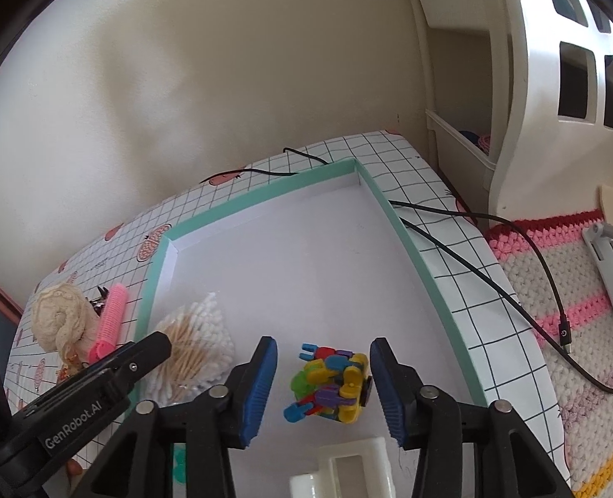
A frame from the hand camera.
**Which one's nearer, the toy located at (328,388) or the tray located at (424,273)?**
The toy is closer.

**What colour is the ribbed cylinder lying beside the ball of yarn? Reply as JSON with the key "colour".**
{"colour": "pink"}

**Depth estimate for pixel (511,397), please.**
96 millimetres from the camera.

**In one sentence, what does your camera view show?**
A gripper with blue-padded fingers is held over a tray of small items on a cloth-covered surface.

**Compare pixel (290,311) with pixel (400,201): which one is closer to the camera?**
Pixel (290,311) is closer to the camera.

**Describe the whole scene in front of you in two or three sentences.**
A shallow white tray with a teal rim sits on a surface covered with a white grid-print cloth, against a plain wall. In the tray are a bundle of cotton swabs in clear plastic, a cluster of multicoloured plastic pieces and a white plastic object, with a ball of cream yarn and a pink ribbed cylinder to the left. Black cables run behind and to the right of the tray, and a white plastic rack stands near a pink and cream knitted cloth on the right.

